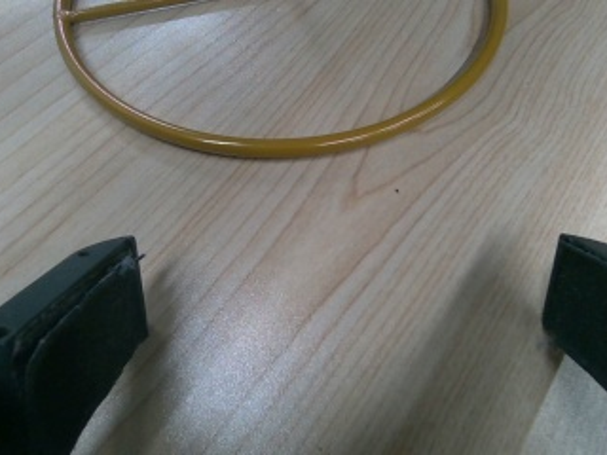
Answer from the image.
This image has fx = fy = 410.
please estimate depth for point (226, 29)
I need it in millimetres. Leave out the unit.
140
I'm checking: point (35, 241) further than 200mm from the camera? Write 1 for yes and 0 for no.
0
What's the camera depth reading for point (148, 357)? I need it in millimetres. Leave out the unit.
92
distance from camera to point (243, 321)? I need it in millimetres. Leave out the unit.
96
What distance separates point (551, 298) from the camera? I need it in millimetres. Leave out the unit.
80
